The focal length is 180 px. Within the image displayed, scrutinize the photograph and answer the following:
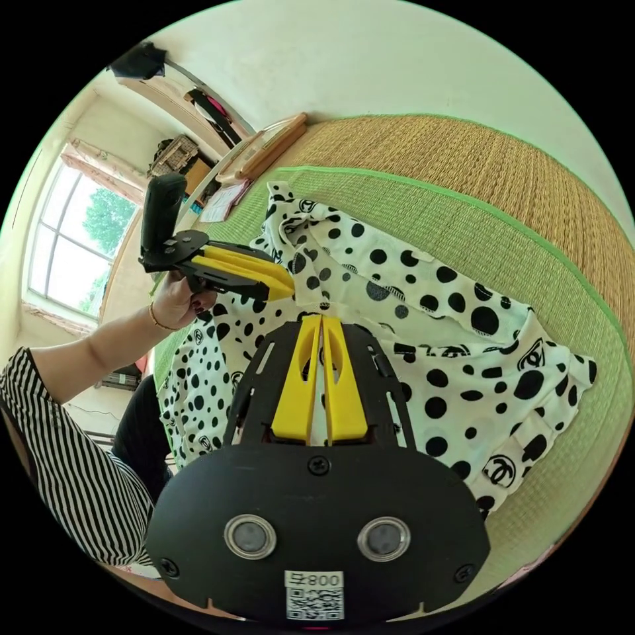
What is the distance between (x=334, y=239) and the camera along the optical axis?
29.3cm

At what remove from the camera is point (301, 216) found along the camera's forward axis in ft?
1.024

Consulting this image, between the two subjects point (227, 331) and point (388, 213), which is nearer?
point (388, 213)

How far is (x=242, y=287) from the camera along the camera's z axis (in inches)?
6.13

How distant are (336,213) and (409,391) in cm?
29.5

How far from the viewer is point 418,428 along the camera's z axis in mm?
164

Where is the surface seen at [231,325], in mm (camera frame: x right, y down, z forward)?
(-171, 9, 339)

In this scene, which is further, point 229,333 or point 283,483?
point 229,333

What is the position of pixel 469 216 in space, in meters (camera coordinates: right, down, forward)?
(0.217, -0.150, 0.188)

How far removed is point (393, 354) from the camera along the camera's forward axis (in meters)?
0.196

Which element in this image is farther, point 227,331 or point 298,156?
point 298,156

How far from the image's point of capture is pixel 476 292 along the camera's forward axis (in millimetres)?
168

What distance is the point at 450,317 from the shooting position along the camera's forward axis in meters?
0.180

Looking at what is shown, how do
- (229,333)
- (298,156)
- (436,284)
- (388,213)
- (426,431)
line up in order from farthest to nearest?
(298,156), (229,333), (388,213), (436,284), (426,431)

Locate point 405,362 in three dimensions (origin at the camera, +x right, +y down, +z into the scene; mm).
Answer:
(97, 46, 190)

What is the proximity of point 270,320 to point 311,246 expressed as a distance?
0.487 feet

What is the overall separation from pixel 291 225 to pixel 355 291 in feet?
0.615

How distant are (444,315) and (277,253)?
277 mm

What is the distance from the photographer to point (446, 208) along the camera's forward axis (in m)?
0.209

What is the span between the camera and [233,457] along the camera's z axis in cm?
4.4

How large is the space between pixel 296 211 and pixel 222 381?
0.379m

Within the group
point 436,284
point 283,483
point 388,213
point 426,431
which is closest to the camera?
point 283,483

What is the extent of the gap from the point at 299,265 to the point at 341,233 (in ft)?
0.289
